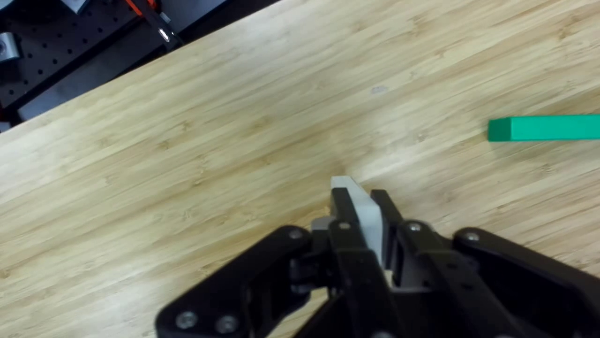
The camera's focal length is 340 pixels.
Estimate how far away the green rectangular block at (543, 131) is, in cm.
21.2
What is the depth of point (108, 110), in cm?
25.8
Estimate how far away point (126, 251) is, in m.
0.27
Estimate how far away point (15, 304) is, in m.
0.28
